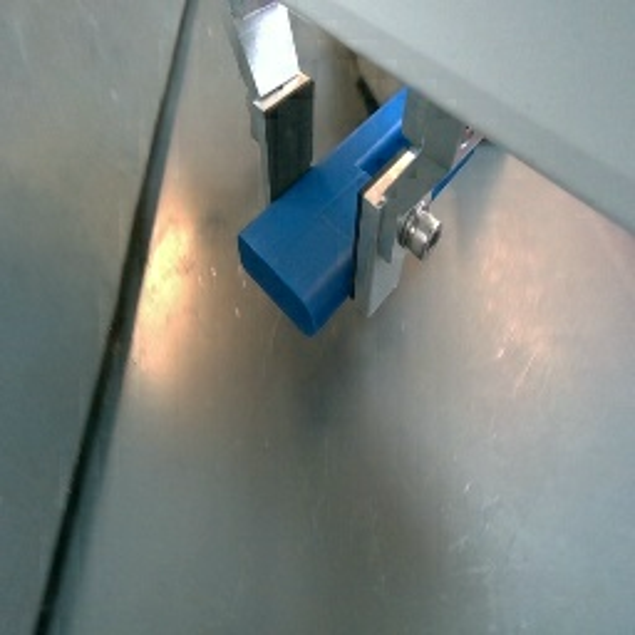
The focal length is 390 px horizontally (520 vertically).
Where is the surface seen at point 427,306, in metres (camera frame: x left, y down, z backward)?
(-0.056, -0.004, -0.184)

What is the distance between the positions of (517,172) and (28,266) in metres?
0.253

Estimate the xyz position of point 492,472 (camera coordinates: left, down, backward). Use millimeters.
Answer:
(-70, 44, -147)

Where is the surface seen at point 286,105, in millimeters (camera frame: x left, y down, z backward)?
(9, -58, -140)

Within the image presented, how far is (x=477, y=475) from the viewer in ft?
0.480

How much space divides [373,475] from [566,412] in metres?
0.084

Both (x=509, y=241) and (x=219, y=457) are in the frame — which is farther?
(x=509, y=241)

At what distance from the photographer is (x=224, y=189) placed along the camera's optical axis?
8.81 inches

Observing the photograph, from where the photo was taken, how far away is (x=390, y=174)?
120mm

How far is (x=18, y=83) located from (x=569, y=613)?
0.894ft

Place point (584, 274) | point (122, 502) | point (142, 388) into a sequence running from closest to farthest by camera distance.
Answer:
point (122, 502)
point (142, 388)
point (584, 274)

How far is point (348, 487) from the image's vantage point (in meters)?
0.144

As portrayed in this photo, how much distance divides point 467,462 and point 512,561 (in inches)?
1.11

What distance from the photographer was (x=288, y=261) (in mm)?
142

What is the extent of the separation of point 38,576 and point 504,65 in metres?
0.158

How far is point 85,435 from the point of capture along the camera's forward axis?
0.485 feet

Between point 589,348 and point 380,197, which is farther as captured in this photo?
point 589,348

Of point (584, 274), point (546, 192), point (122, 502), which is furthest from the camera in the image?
point (546, 192)

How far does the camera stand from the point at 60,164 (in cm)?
17.7

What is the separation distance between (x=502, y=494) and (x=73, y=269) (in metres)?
0.185

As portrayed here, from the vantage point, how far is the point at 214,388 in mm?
164

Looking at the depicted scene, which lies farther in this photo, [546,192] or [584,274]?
[546,192]

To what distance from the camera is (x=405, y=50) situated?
73 millimetres
